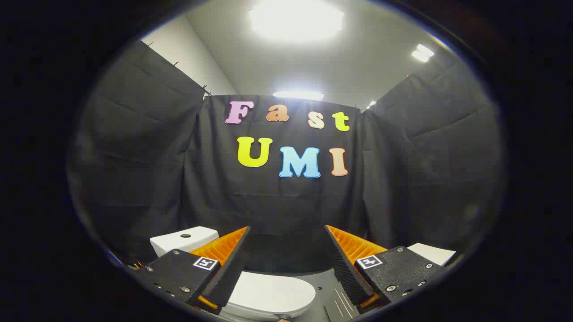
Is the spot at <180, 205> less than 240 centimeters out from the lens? Yes
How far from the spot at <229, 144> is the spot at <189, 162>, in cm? 45.5
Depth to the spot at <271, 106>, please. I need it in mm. 1347
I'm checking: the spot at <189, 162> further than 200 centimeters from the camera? No
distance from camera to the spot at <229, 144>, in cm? 122.4
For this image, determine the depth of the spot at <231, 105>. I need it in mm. 1301
